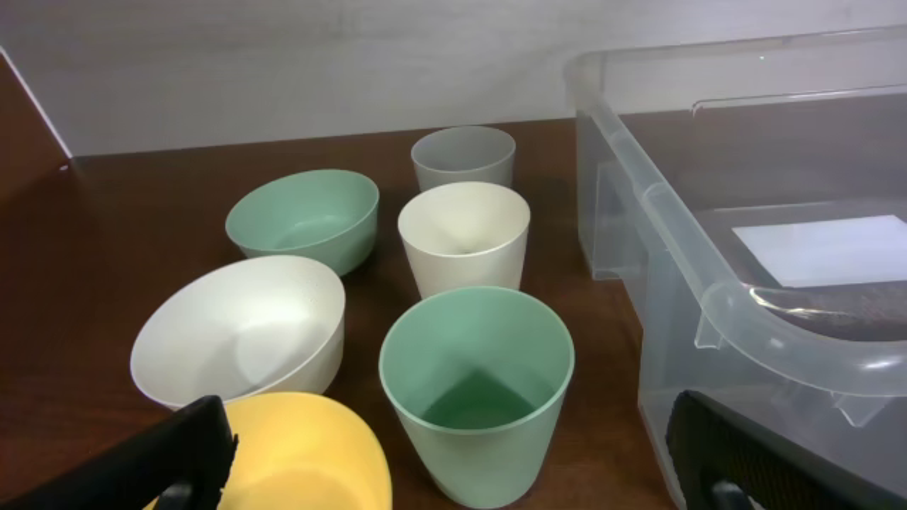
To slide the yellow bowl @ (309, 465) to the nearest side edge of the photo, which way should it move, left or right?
left
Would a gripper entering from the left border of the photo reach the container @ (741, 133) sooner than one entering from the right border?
no
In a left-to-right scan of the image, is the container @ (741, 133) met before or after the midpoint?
after
